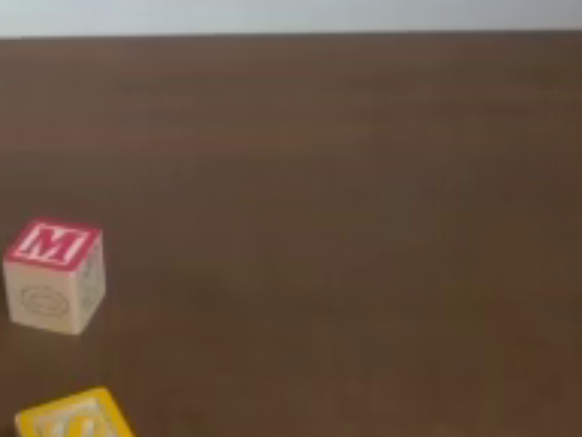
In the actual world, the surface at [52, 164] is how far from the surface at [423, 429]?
Roughly 23.3 centimetres in a straight line.

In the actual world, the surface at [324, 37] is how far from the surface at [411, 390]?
Roughly 31.3 centimetres in a straight line.

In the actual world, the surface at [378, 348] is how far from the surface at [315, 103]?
Roughly 20.0 centimetres in a straight line.

